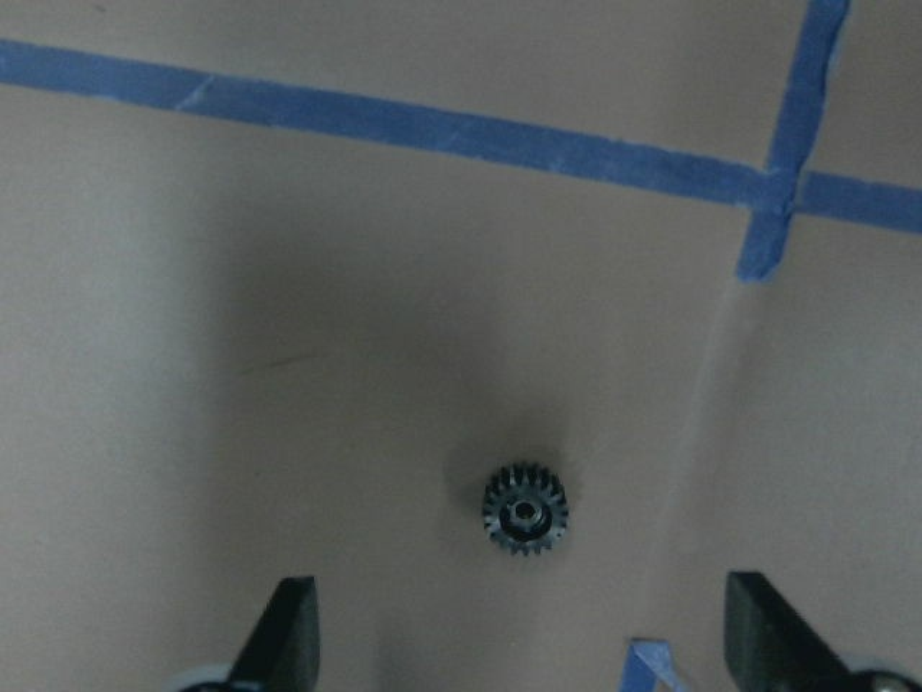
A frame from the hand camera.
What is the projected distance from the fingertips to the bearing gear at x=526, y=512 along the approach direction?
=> 15 mm
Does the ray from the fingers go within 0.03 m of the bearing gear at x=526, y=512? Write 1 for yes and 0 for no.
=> 1
